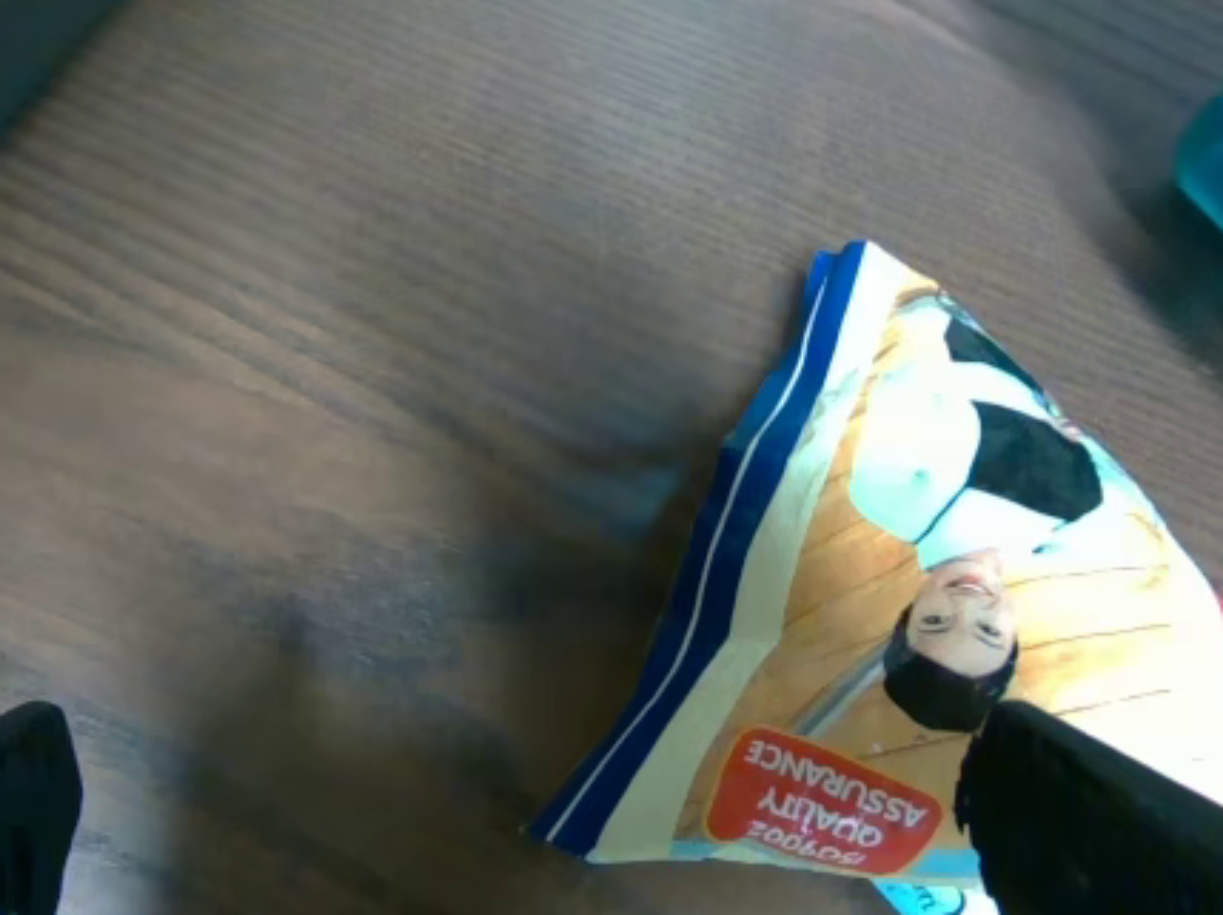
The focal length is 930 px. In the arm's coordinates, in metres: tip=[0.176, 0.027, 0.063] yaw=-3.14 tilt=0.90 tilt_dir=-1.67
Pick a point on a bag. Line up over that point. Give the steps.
Bag: pixel (965, 600)
Going straight down, the gripper lands at: (452, 799)
Offset right in the image ≈ 0.069 m
Offset up in the image ≈ 0.025 m
Image right, in the arm's axes = (cos(yaw), sin(yaw)) = (cos(-3.14), sin(-3.14)) = (-1.000, -0.002)
Image up, in the arm's axes = (-sin(yaw), cos(yaw)) = (0.002, -1.000)
Move = offset right × image right + offset up × image up = 0.069 × (-1.000, -0.002) + 0.025 × (0.002, -1.000) = (-0.069, -0.025) m
New position = tip + move = (0.176, 0.027) + (-0.069, -0.025) = (0.107, 0.002) m
Length of the move = √((-0.069)² + (-0.025)²) = 0.073 m
Lined up before the move (within 0.02 m)? 0.073 ≥ 0.02, so no
